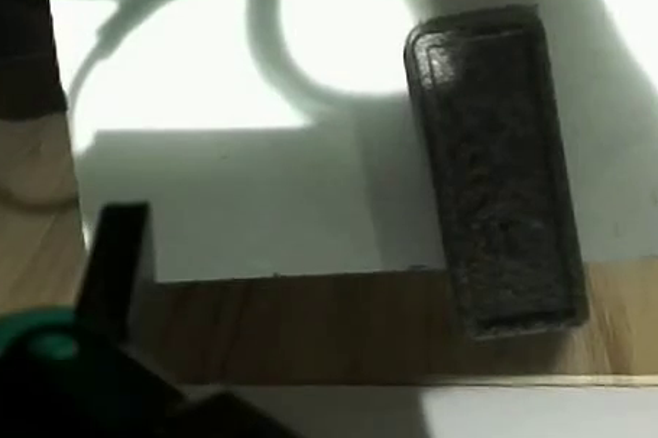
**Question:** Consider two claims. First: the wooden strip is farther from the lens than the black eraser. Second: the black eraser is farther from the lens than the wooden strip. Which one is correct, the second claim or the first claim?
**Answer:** The first claim

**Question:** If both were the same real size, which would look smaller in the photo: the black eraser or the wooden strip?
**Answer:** The wooden strip

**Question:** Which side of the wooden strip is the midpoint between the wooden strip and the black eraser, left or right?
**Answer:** Right

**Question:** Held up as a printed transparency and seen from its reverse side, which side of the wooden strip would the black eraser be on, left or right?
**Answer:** Left

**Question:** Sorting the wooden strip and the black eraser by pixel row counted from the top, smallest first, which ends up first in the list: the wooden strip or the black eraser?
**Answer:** The black eraser

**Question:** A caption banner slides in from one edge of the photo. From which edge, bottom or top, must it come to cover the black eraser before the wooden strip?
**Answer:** Top

